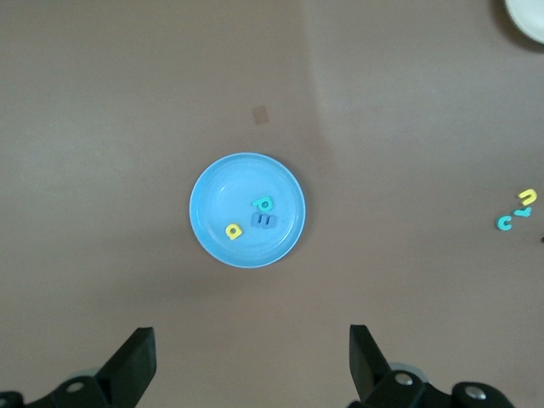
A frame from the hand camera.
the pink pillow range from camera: Can't see any pink pillow
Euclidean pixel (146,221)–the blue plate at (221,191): 150 millimetres
